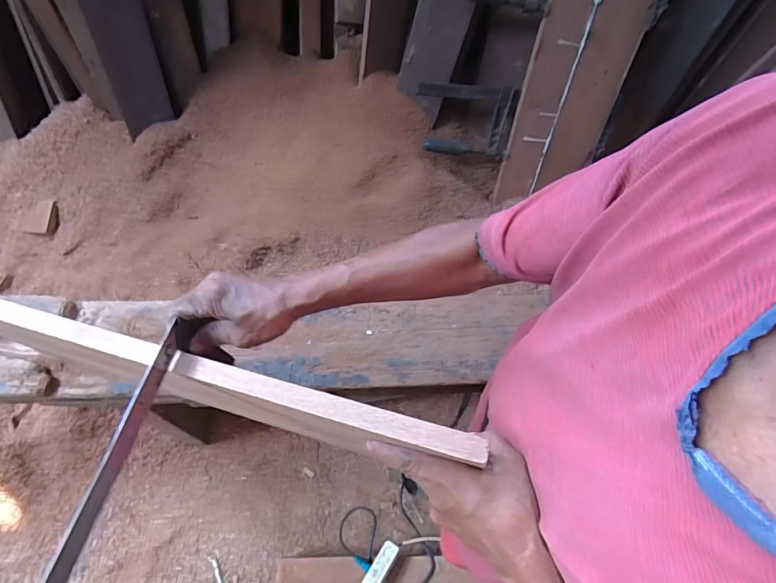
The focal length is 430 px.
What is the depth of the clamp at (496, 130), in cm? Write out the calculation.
Opposite edges: (417, 94), (518, 94)
Real size ≈ 25.6 cm
Size in the image = 518 − 417 = 101 px
Distance from the camera = focal length × real size ÷ size in the image = 430 × 25.6 ÷ 101 = 109.0 cm
